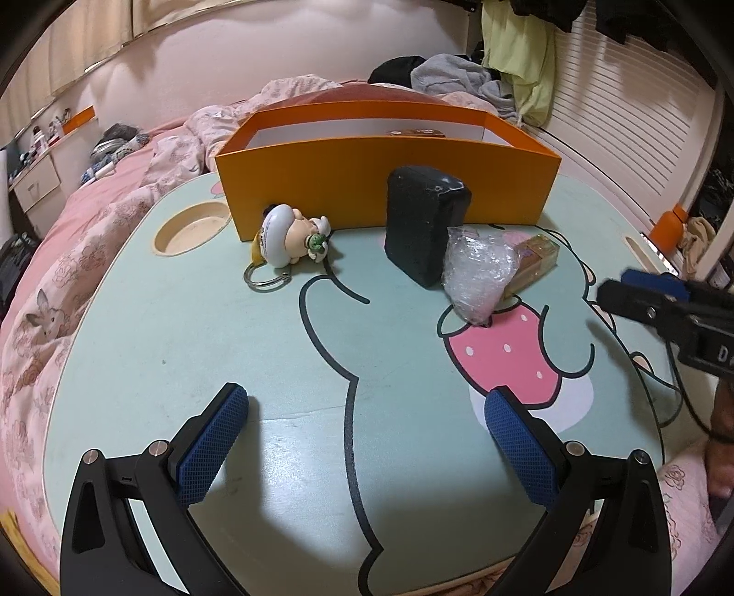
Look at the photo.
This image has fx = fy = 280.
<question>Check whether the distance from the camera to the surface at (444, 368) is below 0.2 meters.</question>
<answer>yes</answer>
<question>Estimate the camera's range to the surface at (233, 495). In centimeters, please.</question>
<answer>~8.5 centimeters</answer>
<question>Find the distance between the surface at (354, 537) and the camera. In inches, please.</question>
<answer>~3.1 inches</answer>
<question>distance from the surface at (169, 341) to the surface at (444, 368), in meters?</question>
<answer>~0.146 meters</answer>
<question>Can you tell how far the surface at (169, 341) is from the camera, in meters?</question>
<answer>~0.129 meters</answer>
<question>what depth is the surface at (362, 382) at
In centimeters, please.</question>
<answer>~11.9 centimeters</answer>
